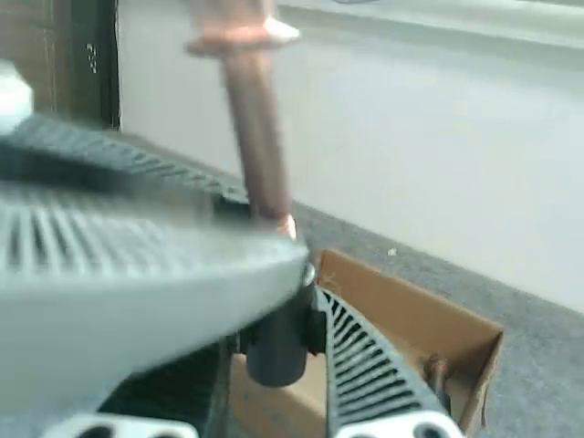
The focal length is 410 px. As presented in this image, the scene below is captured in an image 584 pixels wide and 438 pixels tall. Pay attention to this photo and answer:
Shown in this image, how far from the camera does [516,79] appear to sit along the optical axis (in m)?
0.394

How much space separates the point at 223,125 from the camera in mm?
614

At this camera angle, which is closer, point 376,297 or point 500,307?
point 376,297

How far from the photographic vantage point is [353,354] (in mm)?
95

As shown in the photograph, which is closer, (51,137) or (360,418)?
(360,418)

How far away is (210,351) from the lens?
0.096 meters

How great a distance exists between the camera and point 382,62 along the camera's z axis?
45.6 centimetres

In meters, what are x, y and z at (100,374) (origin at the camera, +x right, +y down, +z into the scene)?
(-0.030, 0.023, 0.062)

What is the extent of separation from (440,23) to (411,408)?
420mm

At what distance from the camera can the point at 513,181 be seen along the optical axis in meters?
0.421

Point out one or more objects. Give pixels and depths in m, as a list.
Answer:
- dark sleeve (275,354): 0.116 m

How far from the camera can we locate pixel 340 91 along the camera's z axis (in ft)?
1.617

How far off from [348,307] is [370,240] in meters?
0.386

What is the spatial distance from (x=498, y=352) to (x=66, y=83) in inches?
28.70

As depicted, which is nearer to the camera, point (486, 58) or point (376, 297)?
point (376, 297)

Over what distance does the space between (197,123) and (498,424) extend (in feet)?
1.806

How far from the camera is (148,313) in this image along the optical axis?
6.6 cm

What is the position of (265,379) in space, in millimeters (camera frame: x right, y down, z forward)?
(-11, 46, 120)
